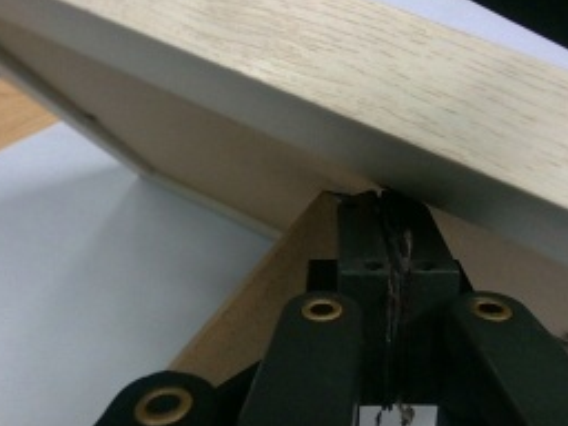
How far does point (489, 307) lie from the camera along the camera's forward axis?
7.2 cm

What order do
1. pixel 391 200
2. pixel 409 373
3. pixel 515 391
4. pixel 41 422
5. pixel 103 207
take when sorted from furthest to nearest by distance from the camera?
pixel 103 207 > pixel 41 422 > pixel 391 200 > pixel 409 373 > pixel 515 391

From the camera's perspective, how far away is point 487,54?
0.325 ft

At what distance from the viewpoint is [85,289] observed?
25.3 cm

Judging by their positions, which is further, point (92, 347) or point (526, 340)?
point (92, 347)

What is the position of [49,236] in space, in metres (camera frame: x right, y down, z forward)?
(-0.125, 0.013, 0.273)

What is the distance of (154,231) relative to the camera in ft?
0.90

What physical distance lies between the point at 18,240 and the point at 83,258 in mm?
37

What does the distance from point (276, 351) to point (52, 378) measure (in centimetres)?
19.9

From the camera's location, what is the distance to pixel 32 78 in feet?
0.69

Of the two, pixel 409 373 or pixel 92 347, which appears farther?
pixel 92 347

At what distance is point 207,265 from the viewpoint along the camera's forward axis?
263 mm

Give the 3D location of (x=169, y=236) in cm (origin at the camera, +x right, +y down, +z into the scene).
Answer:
(-6.2, 1.3, 27.4)

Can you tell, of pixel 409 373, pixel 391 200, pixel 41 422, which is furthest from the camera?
pixel 41 422

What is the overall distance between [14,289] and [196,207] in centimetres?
9.9

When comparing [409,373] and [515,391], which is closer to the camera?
[515,391]

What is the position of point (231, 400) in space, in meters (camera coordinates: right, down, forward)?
(-0.007, 0.026, 0.066)

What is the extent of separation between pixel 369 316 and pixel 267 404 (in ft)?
0.10

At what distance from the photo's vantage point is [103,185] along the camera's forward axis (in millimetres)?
296

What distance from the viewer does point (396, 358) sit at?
3.17 inches

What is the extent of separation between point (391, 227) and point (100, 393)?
0.590 feet

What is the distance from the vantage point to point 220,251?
26.8cm

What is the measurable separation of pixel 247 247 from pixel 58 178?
0.401 ft
